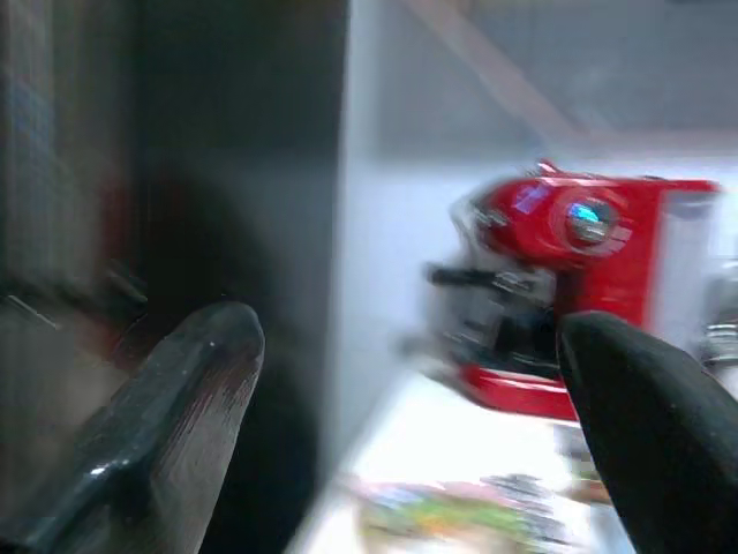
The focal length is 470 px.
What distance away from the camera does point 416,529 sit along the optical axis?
10.88 inches

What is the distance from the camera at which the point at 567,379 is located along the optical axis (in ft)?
0.325

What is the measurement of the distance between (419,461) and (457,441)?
68 mm

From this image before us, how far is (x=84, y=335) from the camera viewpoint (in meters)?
0.287

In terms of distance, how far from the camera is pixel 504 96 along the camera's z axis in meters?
0.796

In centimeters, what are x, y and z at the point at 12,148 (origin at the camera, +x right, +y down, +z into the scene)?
(-20.3, -7.5, 26.2)

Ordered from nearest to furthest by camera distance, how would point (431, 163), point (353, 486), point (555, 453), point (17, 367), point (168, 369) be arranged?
point (168, 369) < point (17, 367) < point (353, 486) < point (555, 453) < point (431, 163)

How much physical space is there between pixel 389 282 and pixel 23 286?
2.011ft

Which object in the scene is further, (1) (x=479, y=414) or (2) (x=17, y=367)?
(1) (x=479, y=414)

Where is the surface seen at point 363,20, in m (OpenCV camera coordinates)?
(-0.017, -0.465, 0.829)

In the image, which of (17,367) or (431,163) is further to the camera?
(431,163)

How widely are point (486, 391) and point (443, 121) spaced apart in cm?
48.3

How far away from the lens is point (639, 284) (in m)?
0.523

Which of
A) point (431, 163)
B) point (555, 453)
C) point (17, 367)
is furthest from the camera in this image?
point (431, 163)

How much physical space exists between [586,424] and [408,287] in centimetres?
73.8

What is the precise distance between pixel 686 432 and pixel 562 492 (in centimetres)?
31.3

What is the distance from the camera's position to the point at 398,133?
83.0cm

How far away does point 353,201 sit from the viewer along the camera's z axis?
838 millimetres

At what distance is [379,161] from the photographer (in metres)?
0.835

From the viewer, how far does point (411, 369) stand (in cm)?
83.5

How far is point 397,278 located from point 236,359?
75.0 centimetres

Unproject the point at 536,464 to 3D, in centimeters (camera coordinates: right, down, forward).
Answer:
(14.7, 16.5, 42.3)

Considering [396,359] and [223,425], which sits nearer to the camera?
[223,425]
